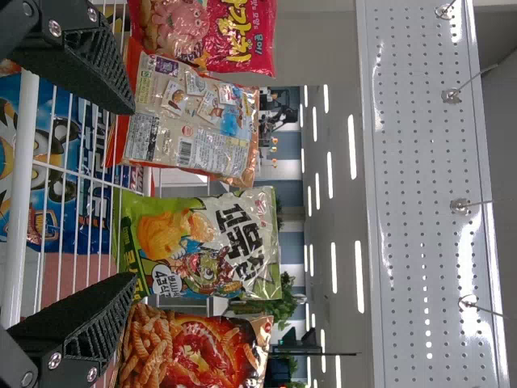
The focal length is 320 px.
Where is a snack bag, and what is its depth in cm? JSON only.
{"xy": [212, 246], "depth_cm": 42.3}
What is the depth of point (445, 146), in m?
0.489
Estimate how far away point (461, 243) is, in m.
0.465
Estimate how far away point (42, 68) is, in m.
0.117
